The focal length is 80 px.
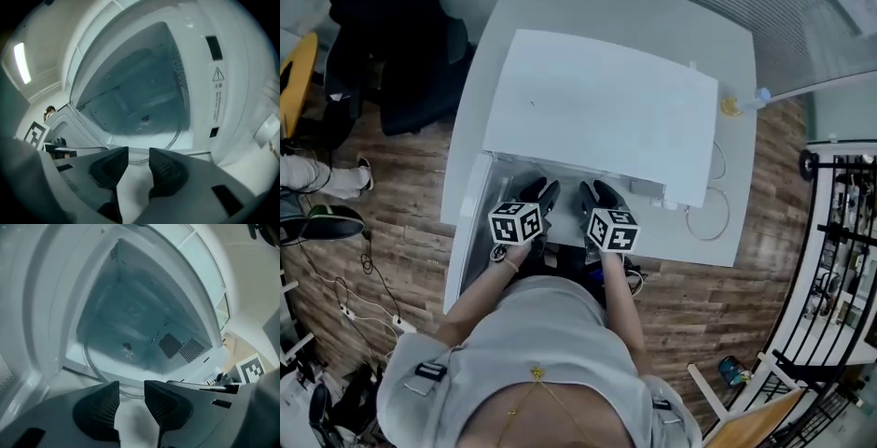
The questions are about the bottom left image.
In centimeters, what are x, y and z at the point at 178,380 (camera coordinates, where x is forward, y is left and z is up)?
(21.6, -12.5, -13.7)

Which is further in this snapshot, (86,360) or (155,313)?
(155,313)

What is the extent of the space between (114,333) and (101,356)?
138 mm

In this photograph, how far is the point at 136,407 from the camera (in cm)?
14.4

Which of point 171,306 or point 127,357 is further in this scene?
point 171,306

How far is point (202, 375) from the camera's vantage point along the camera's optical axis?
0.20 m

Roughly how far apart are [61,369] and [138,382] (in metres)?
0.17

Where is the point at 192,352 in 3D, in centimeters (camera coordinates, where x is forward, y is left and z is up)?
(21.8, -16.3, -4.7)

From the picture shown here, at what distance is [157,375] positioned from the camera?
22.8cm

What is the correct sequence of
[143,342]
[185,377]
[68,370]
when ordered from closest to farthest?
[68,370], [185,377], [143,342]

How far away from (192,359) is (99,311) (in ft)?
1.19

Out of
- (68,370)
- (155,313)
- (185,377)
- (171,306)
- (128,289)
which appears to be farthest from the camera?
(155,313)

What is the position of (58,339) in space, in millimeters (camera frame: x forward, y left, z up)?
(67, 98, -2)

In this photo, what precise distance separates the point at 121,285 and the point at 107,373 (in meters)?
0.29

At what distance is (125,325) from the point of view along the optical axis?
35.1 cm

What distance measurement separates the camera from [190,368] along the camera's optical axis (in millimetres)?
205

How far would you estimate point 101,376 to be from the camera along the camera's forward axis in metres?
0.13

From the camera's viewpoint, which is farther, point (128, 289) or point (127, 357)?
point (128, 289)

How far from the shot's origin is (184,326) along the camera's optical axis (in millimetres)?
287

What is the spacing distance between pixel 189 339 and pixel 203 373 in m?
0.12

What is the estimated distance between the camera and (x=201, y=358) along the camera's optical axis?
0.623 ft

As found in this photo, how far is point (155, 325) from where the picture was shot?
0.39m

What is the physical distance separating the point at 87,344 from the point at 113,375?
85mm
